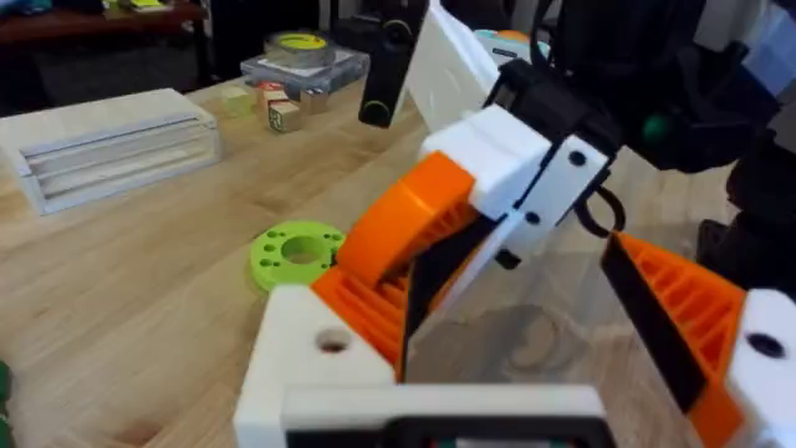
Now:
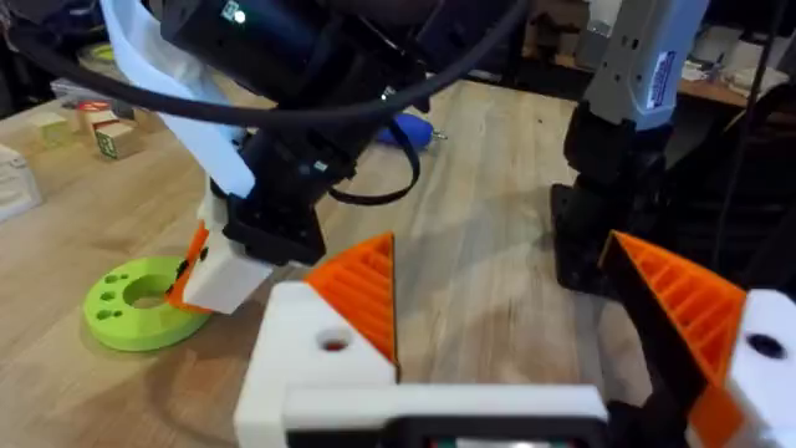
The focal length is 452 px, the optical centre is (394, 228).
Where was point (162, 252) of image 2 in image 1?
[310, 218]
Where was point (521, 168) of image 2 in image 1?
[669, 198]
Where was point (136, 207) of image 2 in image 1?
[291, 176]
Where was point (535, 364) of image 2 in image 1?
[653, 401]
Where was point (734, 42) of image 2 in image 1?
out of view
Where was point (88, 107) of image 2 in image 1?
[266, 86]
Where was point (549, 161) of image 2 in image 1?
[703, 195]
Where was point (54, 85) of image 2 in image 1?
[242, 65]
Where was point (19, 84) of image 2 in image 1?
[207, 64]
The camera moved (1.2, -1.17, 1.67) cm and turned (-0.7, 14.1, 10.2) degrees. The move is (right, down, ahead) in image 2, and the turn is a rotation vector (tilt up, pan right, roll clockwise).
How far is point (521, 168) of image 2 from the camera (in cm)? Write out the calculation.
In image 1: (669, 198)
Lens distortion: small
Without the rotation = (669, 198) rotated by (0.7, -14.1, -10.2) degrees = (526, 162)
Disparity in y = 162 - 168 = -6 px, too small to triangulate
Depth by eye: about 63.5 cm
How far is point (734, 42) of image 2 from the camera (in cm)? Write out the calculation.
In image 1: out of view, so can't triangulate
Depth by eye: about 140.4 cm
